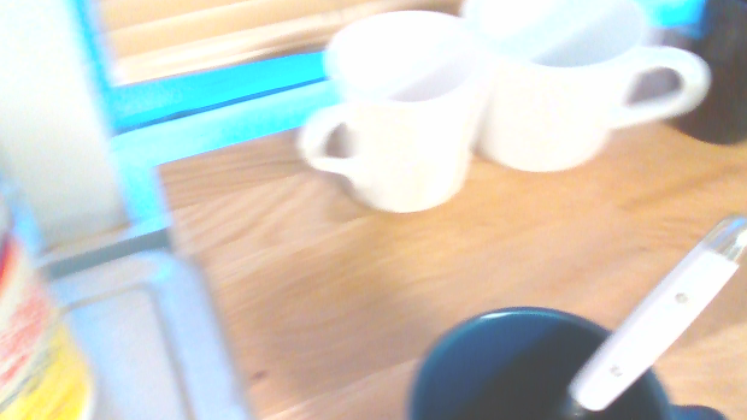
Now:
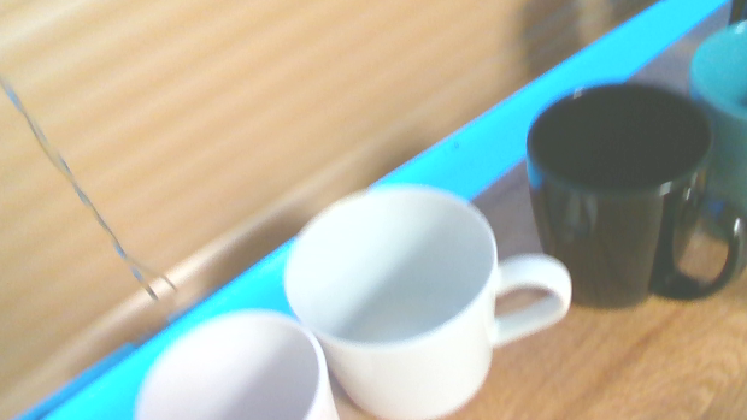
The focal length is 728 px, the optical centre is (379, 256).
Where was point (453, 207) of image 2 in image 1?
out of view
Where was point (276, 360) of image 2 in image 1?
[432, 67]
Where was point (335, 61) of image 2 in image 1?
out of view
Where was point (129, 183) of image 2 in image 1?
out of view
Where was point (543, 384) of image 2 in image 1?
[632, 175]
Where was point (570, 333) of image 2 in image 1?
[666, 148]
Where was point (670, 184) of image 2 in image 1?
out of view
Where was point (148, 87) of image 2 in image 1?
out of view
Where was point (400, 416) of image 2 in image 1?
[506, 160]
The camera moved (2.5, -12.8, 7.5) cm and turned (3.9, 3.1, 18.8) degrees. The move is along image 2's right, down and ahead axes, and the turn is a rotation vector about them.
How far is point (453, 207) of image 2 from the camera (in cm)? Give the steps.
Same point in image 1: out of view, so can't triangulate
Depth by eye: about 36.3 cm
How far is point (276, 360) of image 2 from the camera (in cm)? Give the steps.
Same point in image 1: (432, 67)
Lens distortion: small
Corrected for the turn = (432, 67) rotated by (-3.9, -3.1, -18.8) degrees = (338, 118)
Parallax in y = 118 - 360 = -242 px
Pixels from centre = 118 - 256 = -138 px
Depth = (focal length * move down - pixels from centre * move ahead) / parallax = (728 * (-12.8) - (-138) * 7.5) / (-242) = (-9318.4 - (-1035)) / (-242) = -8283.4 / (-242) = 34.2 cm
